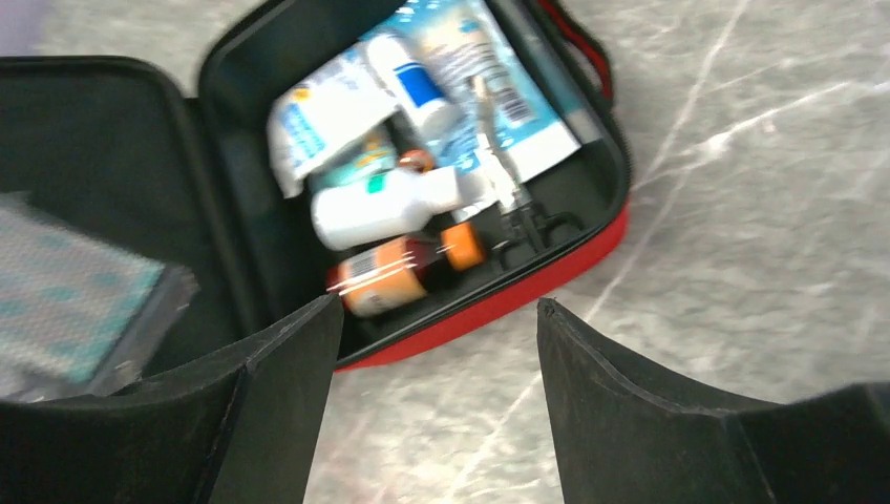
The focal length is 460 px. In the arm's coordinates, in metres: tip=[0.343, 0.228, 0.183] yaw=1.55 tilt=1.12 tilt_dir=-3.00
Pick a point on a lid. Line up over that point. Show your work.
Lid: at (465, 252)
Going straight down, the gripper lands at: (528, 329)
Error right in the image ~ -0.030 m
Error up in the image ~ 0.046 m
Image right, in the arm's axes = (cos(yaw), sin(yaw)) = (cos(1.55), sin(1.55)) = (0.021, 1.000)
Image up, in the arm's axes = (-sin(yaw), cos(yaw)) = (-1.000, 0.021)
Move = error right * image right + error up * image up = -0.030 * (0.021, 1.000) + 0.046 * (-1.000, 0.021) = (-0.047, -0.029) m
Target = tip + move = (0.343, 0.228) + (-0.047, -0.029) = (0.296, 0.199) m
Length of the move = sqrt((-0.047)**2 + (-0.029)**2) = 0.055 m
Already lined up (within 0.02 m)? 0.055 >= 0.02, so no
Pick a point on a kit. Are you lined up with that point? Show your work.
Kit: at (440, 158)
Going straight down, the gripper lands at: (528, 329)
Error right in the image ~ -0.055 m
Error up in the image ~ 0.121 m
Image right, in the arm's axes = (cos(yaw), sin(yaw)) = (cos(1.55), sin(1.55)) = (0.021, 1.000)
Image up, in the arm's axes = (-sin(yaw), cos(yaw)) = (-1.000, 0.021)
Move = error right * image right + error up * image up = -0.055 * (0.021, 1.000) + 0.121 * (-1.000, 0.021) = (-0.122, -0.052) m
Target = tip + move = (0.343, 0.228) + (-0.122, -0.052) = (0.221, 0.176) m
Length of the move = sqrt((-0.122)**2 + (-0.052)**2) = 0.133 m
Lined up (within 0.02 m)? 0.133 >= 0.02, so no
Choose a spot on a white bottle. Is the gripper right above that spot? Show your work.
White bottle: at (368, 210)
Going straight down, the gripper lands at: (528, 329)
Error right in the image ~ -0.093 m
Error up in the image ~ 0.077 m
Image right, in the arm's axes = (cos(yaw), sin(yaw)) = (cos(1.55), sin(1.55)) = (0.021, 1.000)
Image up, in the arm's axes = (-sin(yaw), cos(yaw)) = (-1.000, 0.021)
Move = error right * image right + error up * image up = -0.093 * (0.021, 1.000) + 0.077 * (-1.000, 0.021) = (-0.079, -0.091) m
Target = tip + move = (0.343, 0.228) + (-0.079, -0.091) = (0.264, 0.137) m
Length of the move = sqrt((-0.079)**2 + (-0.091)**2) = 0.121 m
Lined up (within 0.02 m)? 0.121 >= 0.02, so no
